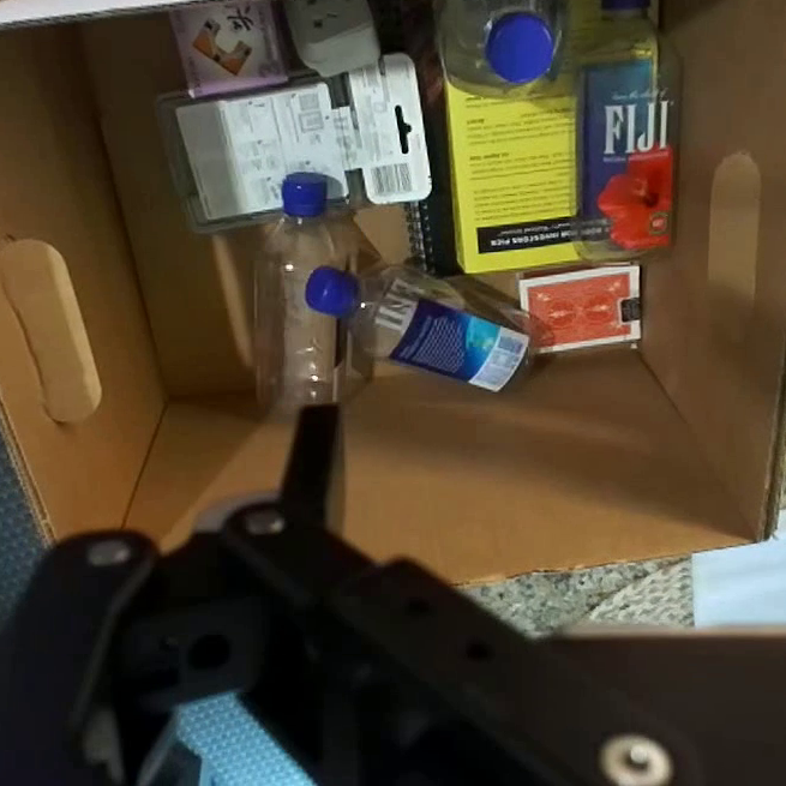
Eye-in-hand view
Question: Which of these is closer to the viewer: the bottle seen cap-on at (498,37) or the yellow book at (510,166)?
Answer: When the bottle seen cap-on at (498,37) and the yellow book at (510,166) are compared by distance to the camera, the closer is the bottle seen cap-on.

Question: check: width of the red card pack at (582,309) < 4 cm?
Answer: no

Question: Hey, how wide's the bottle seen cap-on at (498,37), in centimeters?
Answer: The breadth of the bottle seen cap-on at (498,37) is about 3.1 cm.

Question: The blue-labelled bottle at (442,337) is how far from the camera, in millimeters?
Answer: Seen from the camera, the blue-labelled bottle at (442,337) lies at a depth of 630 mm.

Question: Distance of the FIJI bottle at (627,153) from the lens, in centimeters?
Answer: The FIJI bottle at (627,153) sits 53.5 cm from the camera.

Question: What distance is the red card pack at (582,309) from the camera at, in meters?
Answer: The distance from the camera to the red card pack at (582,309) is 0.678 m.

